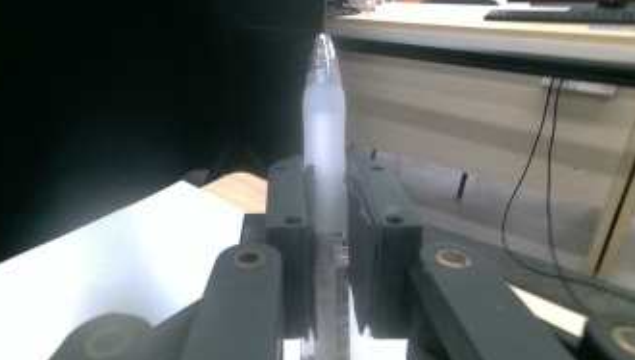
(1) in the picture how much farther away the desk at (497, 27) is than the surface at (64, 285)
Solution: 0.83 meters.
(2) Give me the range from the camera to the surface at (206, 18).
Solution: 1.39 meters.
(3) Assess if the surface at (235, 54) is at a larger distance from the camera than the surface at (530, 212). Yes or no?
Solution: No.
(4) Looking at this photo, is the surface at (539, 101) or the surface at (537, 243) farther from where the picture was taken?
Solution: The surface at (537, 243).
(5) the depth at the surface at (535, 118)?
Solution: 1.27 meters.
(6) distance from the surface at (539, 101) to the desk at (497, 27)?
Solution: 0.25 meters.
